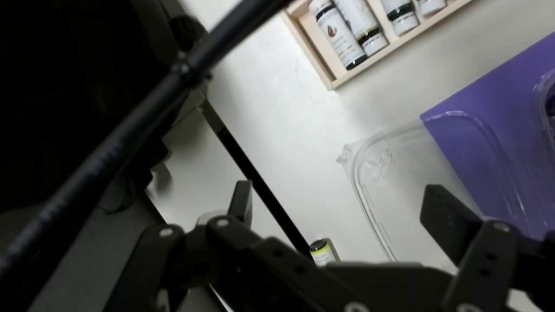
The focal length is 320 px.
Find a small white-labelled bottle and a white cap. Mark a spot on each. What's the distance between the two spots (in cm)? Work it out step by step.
Small white-labelled bottle: at (328, 14), depth ≈ 31.6 cm
White cap: at (405, 23), depth ≈ 30.0 cm
Offset across the image ≈ 7.2 cm
Depth offset = 31.6 - 30.0 = 1.6 cm
Distance = sqrt(offset across the image^2 + depth offset^2) = sqrt(7.2^2 + 1.6^2) = 7.4 cm
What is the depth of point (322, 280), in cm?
7.9
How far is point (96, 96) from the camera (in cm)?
31.9
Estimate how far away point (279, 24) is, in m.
0.355
